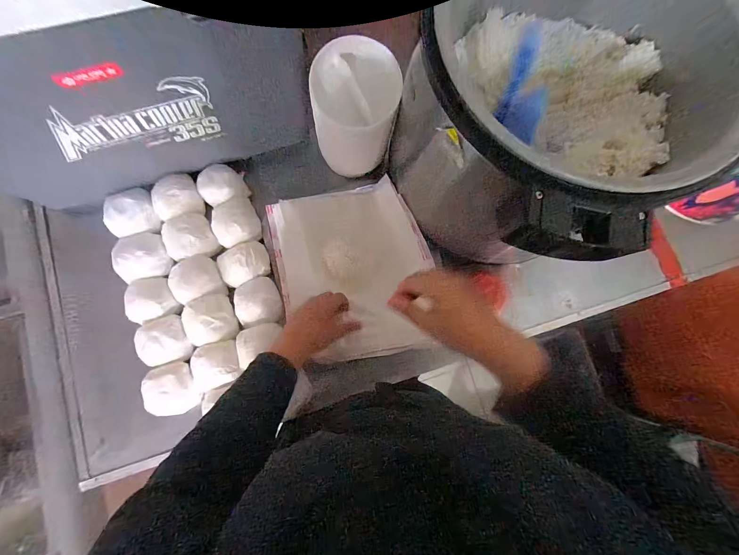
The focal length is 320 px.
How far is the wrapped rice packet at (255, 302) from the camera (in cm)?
53.5
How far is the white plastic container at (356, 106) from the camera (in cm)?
50.4
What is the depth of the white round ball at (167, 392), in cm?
50.2
